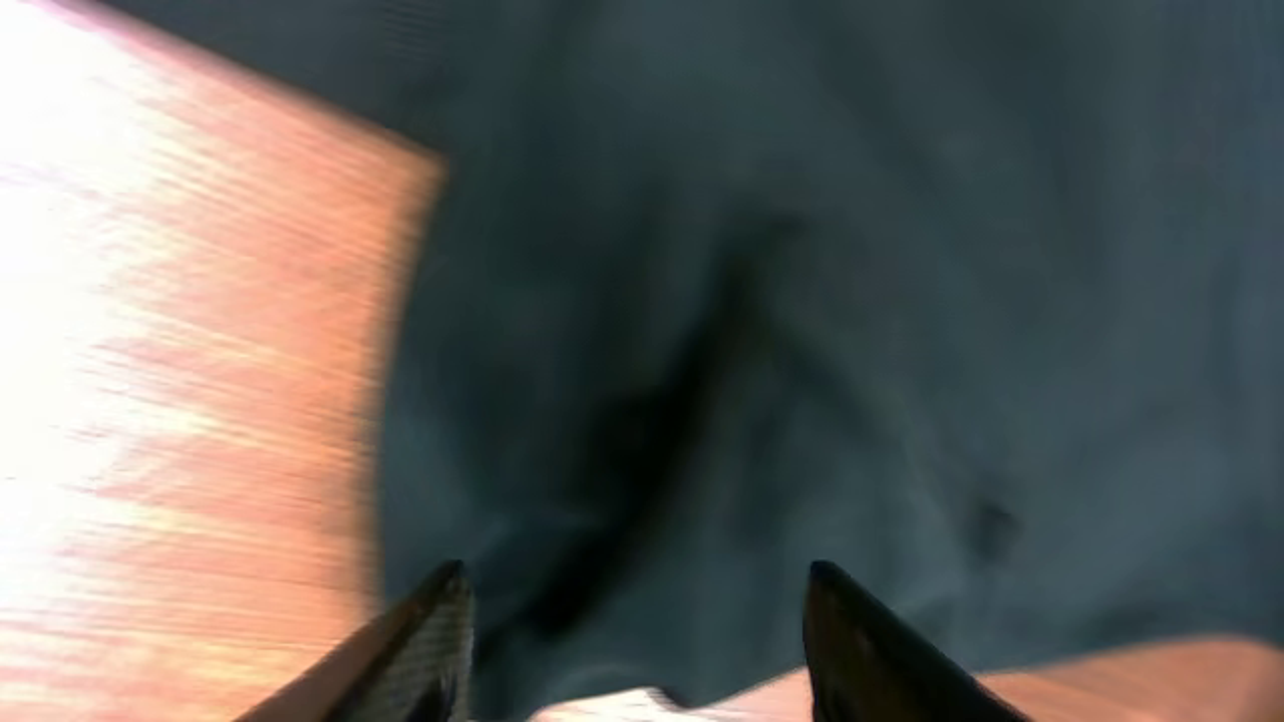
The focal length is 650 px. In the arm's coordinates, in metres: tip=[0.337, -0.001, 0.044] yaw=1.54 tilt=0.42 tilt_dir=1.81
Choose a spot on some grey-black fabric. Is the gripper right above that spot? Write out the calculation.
Grey-black fabric: pixel (845, 313)
Where the gripper would land: (535, 433)
Error right in the image ≈ 0.083 m
Error up in the image ≈ 0.019 m
Image right, in the arm's axes = (cos(yaw), sin(yaw)) = (cos(1.54), sin(1.54)) = (0.031, 1.000)
Image up, in the arm's axes = (-sin(yaw), cos(yaw)) = (-1.000, 0.031)
Move = error right × image right + error up × image up = 0.083 × (0.031, 1.000) + 0.019 × (-1.000, 0.031) = (-0.016, 0.084) m
New position = tip + move = (0.337, -0.001) + (-0.016, 0.084) = (0.321, 0.083) m
Length of the move = √((-0.016)² + 0.084²) = 0.086 m
Lined up (within 0.02 m)? 0.086 ≥ 0.02, so no
